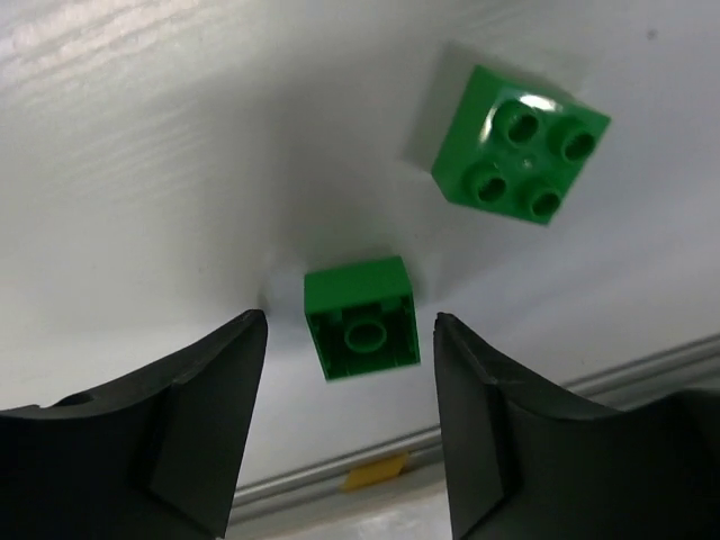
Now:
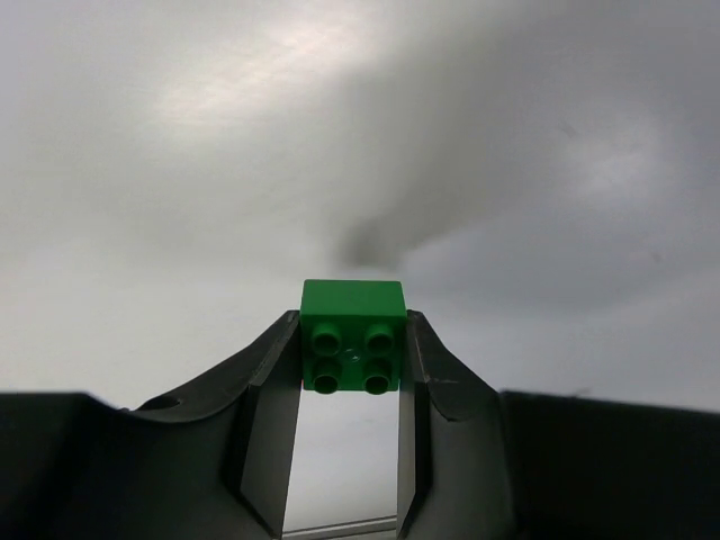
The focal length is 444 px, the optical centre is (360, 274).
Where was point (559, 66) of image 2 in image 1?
out of view
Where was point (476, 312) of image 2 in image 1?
[395, 139]
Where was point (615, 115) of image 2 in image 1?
out of view
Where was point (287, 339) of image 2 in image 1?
on the gripper
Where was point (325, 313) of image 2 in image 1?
moved
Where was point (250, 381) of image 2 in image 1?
on the gripper
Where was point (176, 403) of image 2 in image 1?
on the gripper
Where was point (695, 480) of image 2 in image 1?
on the gripper
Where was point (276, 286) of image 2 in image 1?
[55, 105]
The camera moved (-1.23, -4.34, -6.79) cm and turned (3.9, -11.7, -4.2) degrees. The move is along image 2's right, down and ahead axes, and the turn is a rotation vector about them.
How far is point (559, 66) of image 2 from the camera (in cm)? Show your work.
In image 1: out of view, so can't triangulate
Depth by eye ~ 13.6 cm
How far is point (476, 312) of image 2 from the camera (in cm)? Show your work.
In image 1: (395, 139)
Lens distortion: small
Without the rotation = (395, 139) rotated by (-3.9, 11.7, 4.2) degrees = (497, 173)
Disparity in y = 173 - 312 = -139 px
Pixels from centre = 173 - 274 = -101 px
Depth = (focal length * move down - pixels from centre * move ahead) / disparity = (444 * (-4.34) - (-101) * (-6.79)) / (-139) = (-1926.96 - 685.79) / (-139) = -2612.75 / (-139) = 18.8 cm
